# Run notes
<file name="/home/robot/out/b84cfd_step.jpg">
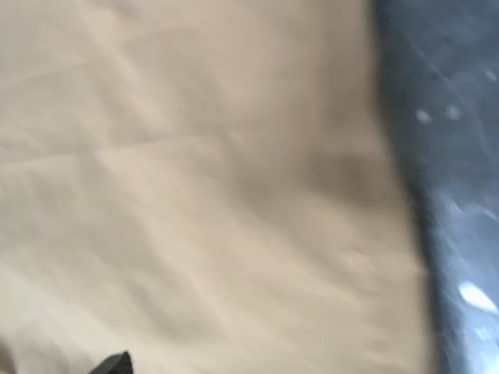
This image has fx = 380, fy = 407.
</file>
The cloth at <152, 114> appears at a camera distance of 14.9 centimetres.
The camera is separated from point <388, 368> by 11.6 centimetres.
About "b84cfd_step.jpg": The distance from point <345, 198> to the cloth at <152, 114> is 7.9 centimetres.
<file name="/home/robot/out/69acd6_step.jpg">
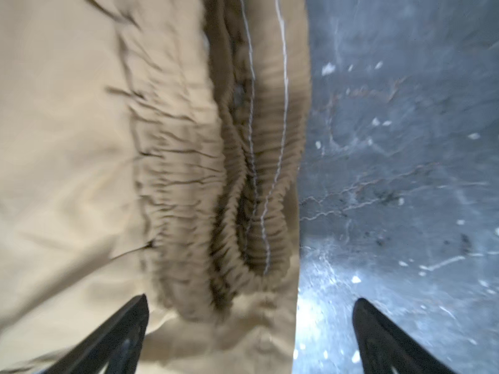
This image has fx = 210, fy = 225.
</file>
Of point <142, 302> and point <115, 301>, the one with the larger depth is point <115, 301>.
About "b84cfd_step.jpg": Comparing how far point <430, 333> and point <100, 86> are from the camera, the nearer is point <430, 333>.
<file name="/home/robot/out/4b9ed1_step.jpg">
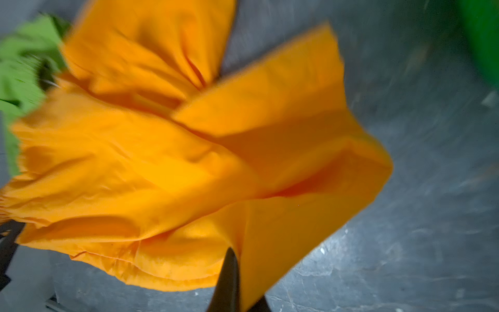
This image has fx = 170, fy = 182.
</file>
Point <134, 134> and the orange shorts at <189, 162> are 7.5 centimetres apart.
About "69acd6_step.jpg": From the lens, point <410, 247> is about 11.6 centimetres away.
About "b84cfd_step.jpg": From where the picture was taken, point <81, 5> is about 16.8 centimetres away.
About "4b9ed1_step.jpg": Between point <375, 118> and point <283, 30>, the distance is 12.6 centimetres.
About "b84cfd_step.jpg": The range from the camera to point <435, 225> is 9.7 centimetres.
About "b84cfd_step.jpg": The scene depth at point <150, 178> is 15.6 centimetres.
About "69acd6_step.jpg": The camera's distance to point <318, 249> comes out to 12.4 centimetres.
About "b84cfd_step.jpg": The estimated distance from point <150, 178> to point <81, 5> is 7.4 centimetres.
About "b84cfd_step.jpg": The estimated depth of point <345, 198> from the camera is 11.2 centimetres.
